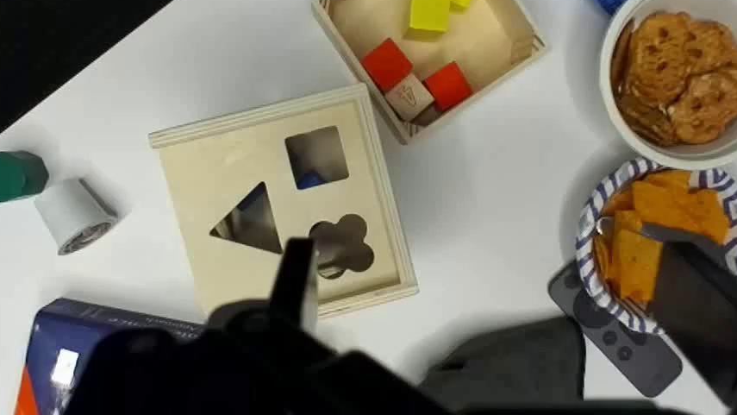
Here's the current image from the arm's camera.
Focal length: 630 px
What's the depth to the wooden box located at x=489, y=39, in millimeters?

~531mm

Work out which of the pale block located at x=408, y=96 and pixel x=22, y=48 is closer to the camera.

the pale block located at x=408, y=96

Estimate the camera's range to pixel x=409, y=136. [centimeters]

~48.7cm

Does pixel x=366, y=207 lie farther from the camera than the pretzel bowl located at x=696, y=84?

no

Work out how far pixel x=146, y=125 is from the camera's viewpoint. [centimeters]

~53.3cm

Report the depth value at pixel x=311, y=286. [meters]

~0.144m

